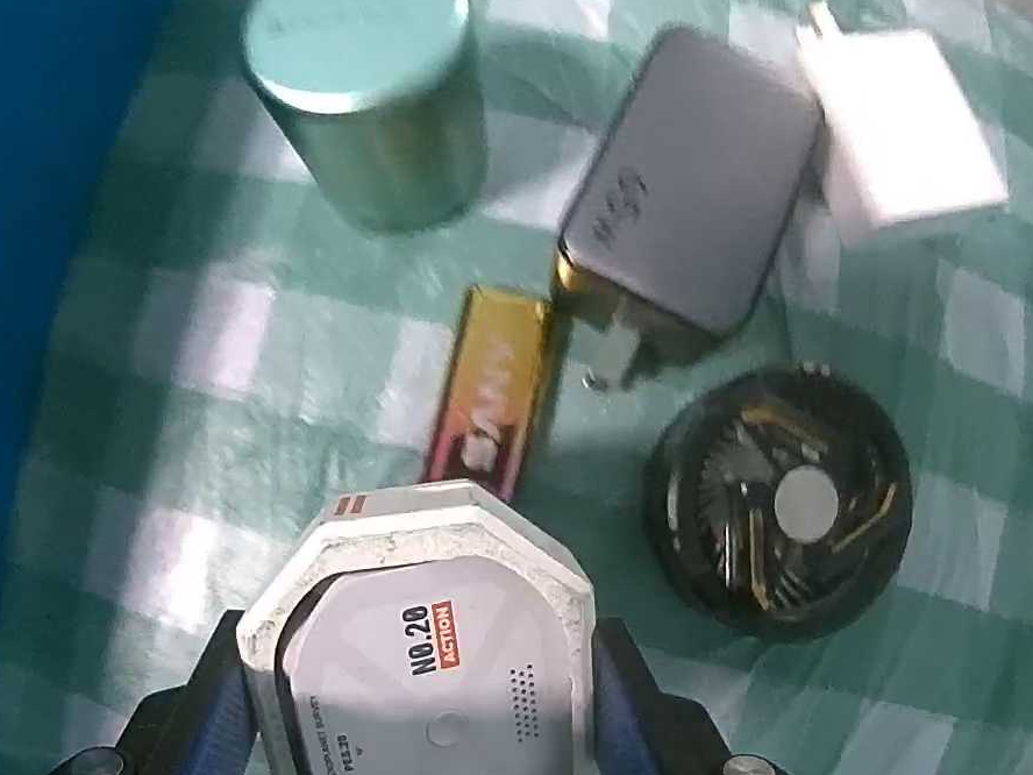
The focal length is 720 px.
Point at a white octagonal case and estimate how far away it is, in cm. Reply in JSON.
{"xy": [422, 689], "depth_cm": 9.9}
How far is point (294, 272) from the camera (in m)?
0.17
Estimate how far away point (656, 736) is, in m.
0.08
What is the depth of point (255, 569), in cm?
17.3
